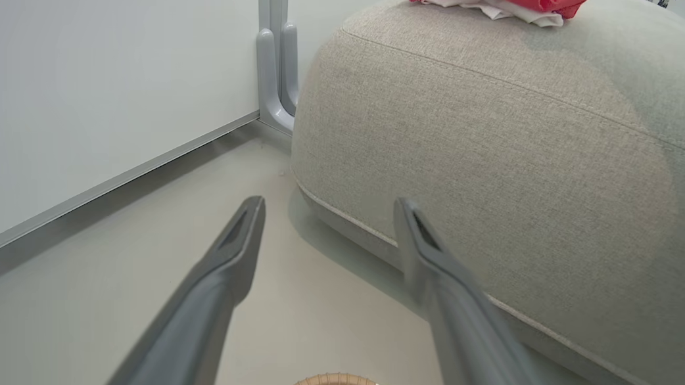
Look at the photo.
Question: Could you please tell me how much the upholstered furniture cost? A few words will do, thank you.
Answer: Can't tell from the photo.

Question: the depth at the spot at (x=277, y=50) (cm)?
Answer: 63.3

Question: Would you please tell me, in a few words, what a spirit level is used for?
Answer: Checking surfaces are level or plumb.

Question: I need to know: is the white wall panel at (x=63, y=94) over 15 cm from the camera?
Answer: Yes

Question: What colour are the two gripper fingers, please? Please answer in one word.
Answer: Grey

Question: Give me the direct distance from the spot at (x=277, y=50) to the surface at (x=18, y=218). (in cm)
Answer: 50.7

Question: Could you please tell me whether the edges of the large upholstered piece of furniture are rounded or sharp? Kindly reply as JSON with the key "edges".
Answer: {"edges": "rounded"}

